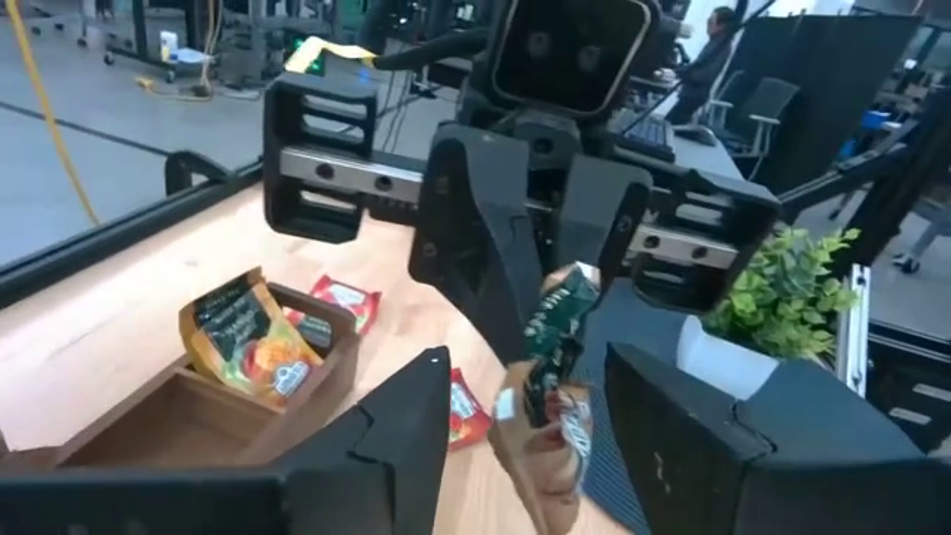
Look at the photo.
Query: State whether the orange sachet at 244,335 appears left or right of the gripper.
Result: left
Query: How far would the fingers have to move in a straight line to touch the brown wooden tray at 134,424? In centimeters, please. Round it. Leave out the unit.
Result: 26
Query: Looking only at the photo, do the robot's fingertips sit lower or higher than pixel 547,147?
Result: lower
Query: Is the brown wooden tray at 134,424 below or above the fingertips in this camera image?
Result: below
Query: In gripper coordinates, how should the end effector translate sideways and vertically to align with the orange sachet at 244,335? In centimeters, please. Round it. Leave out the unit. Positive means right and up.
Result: [-16, -8]
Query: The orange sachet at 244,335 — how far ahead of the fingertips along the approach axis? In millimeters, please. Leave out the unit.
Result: 168
